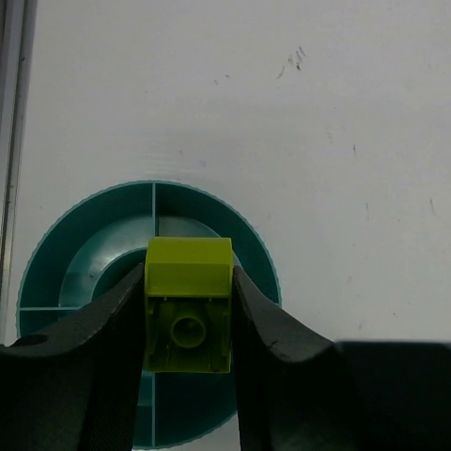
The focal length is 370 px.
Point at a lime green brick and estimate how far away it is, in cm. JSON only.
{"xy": [188, 270], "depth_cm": 12.9}
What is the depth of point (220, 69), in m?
0.34
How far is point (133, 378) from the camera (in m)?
0.11
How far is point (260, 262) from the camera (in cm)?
23.2
